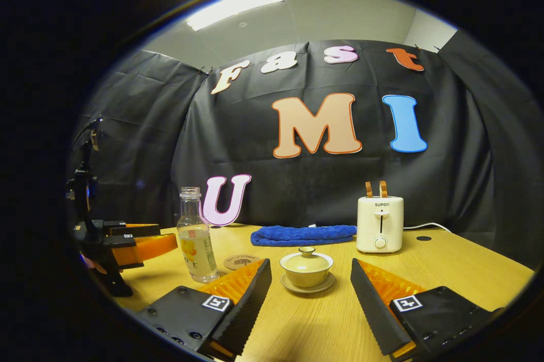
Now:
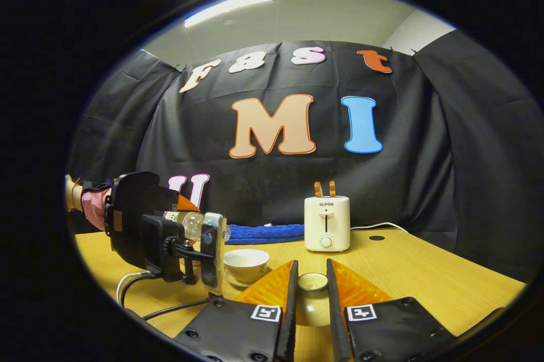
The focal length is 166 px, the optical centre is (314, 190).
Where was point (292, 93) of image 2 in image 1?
[332, 92]
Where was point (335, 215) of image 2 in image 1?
[391, 216]
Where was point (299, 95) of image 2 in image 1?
[340, 94]
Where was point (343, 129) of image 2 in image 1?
[388, 128]
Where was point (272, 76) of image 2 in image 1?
[308, 76]
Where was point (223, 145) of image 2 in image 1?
[266, 145]
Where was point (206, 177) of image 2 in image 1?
[247, 177]
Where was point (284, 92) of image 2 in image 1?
[324, 91]
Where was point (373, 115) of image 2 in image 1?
[415, 114]
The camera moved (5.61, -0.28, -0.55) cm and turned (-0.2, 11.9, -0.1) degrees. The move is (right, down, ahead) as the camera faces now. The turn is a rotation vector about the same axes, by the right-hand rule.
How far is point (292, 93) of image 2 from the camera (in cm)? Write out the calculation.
Same point in image 1: (332, 92)
Lens distortion: too large to triangulate
Depth by eye ~ 70.0 cm
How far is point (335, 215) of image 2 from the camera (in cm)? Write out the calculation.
Same point in image 1: (391, 216)
Lens distortion: too large to triangulate
Depth by eye ~ 42.5 cm
